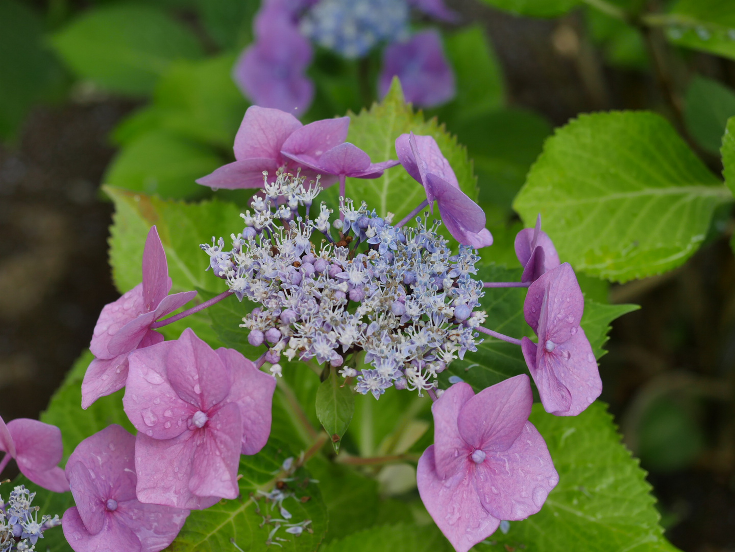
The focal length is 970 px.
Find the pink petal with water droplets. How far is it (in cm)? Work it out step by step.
Pixel: (250, 398)
Endpoints: (237, 351), (260, 451)
Span in the image = √((260 − 237)² + (451 − 351)²) = 103 px
Real span ≈ 2.1 cm
Distance = focal length × real span / span in the image = 970 × 2.1 / 103 = 19.8 cm
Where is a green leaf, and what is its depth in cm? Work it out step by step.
Pixel: (621, 194)
Endpoints: (527, 180), (730, 199)
Span in the image = √((730 − 527)² + (199 − 180)²) = 204 px
Real span ≈ 5.6 cm
Distance = focal length × real span / span in the image = 970 × 5.6 / 204 = 26.6 cm
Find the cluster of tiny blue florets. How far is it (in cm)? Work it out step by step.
Pixel: (351, 289)
Endpoints: (212, 240), (479, 341)
Span in the image = √((479 − 212)² + (341 − 240)²) = 285 px
Real span ≈ 6.1 cm
Distance = focal length × real span / span in the image = 970 × 6.1 / 285 = 20.8 cm
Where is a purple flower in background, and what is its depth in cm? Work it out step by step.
Pixel: (130, 323)
Endpoints: (84, 407), (165, 254)
Span in the image = √((165 − 84)² + (407 − 254)²) = 173 px
Real span ≈ 3.7 cm
Distance = focal length × real span / span in the image = 970 × 3.7 / 173 = 20.7 cm
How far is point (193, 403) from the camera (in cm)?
20.3
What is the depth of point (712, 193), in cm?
28.0
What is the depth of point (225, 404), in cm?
20.0
